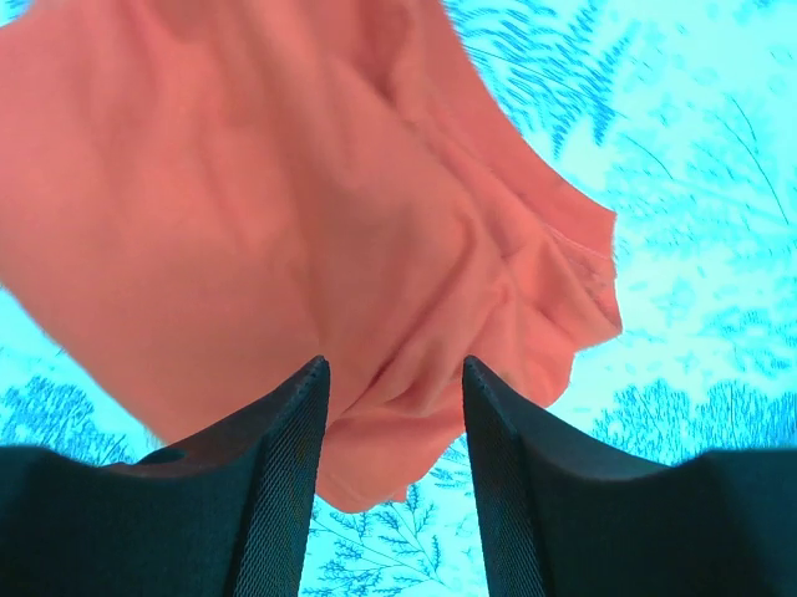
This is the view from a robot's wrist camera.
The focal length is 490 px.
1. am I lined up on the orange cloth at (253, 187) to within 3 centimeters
no
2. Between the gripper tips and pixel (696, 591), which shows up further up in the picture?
the gripper tips
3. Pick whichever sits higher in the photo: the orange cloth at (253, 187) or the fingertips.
the orange cloth at (253, 187)
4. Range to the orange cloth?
17.4 centimeters
